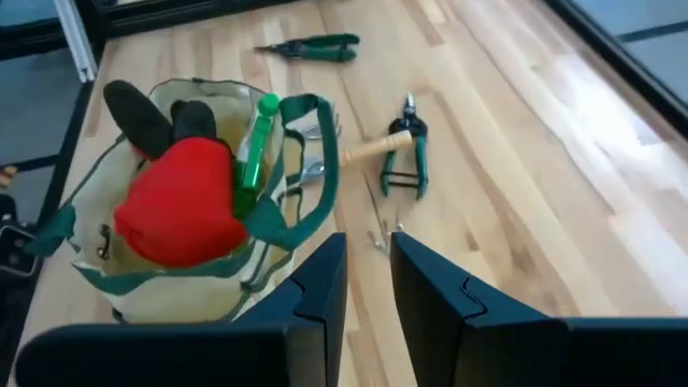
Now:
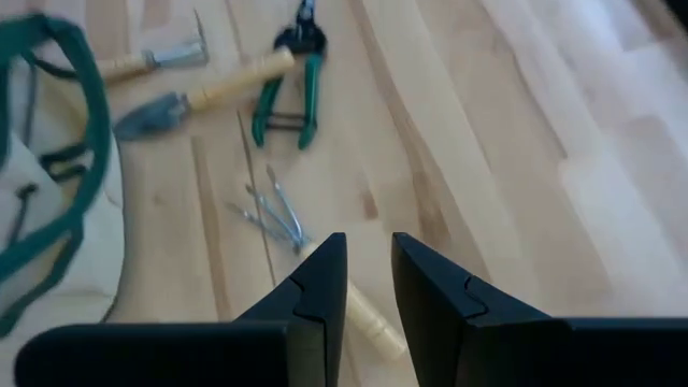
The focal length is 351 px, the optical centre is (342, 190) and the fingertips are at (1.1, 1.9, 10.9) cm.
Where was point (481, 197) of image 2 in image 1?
[555, 239]
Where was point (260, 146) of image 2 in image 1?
[386, 196]
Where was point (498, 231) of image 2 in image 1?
[573, 265]
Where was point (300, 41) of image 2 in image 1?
[408, 127]
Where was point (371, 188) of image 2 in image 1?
[471, 229]
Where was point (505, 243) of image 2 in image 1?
[580, 274]
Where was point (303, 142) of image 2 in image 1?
[419, 194]
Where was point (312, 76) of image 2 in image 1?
[421, 151]
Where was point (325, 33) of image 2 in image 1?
[425, 123]
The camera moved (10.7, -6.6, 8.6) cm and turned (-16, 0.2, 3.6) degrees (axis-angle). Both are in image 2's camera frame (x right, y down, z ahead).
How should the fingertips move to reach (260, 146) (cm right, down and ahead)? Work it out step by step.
In image 1: (386, 196)
Lens distortion: small
With the camera's turn undone = (386, 196) rotated by (16, -0.2, -3.6) degrees = (383, 93)
Parallax in x = 383 - 260 = 123 px
Pixels from centre = 383 - 342 = 41 px
Depth = (focal length · move right - pixels from centre · move ahead) / parallax = (351 · 10.7 - 41 · 8.6) / 123 = (3755.7 - 352.6) / 123 = 3403.1 / 123 = 27.7 cm
Right of the camera = (x - centre x) · depth / focal length = (260 - 342) · 27.7 / 351 = -6.5 cm
Down from the camera = (y - centre y) · depth / focal length = (146 - 190) · 27.7 / 351 = -3.5 cm
From the fingertips = (right, down, depth) - fingertips = (-6.5, -3.5, 27.7) - (1.1, 1.9, 10.9) = (-7.6, -5.4, 16.8) cm
Would the fingertips close on that exact spot? no
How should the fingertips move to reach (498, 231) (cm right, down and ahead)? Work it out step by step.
In image 1: (573, 265)
Lens distortion: small
With the camera's turn undone = (573, 265) rotated by (16, -0.2, -3.6) degrees = (569, 152)
Parallax in y = 152 - 231 = -79 px
Pixels from centre = 152 - 190 = -38 px
Depth = (focal length · move down - pixels from centre · move ahead) / parallax = (351 · (-6.6) - (-38) · 8.6) / (-79) = (-2316.6 - (-326.8)) / (-79) = -1989.8 / (-79) = 25.2 cm
Right of the camera = (x - centre x) · depth / focal length = (498 - 342) · 25.2 / 351 = 11.2 cm
Down from the camera = (y - centre y) · depth / focal length = (231 - 190) · 25.2 / 351 = 2.9 cm
From the fingertips = (right, down, depth) - fingertips = (11.2, 2.9, 25.2) - (1.1, 1.9, 10.9) = (10.1, 1.0, 14.3) cm
Would the fingertips close on that exact spot? no
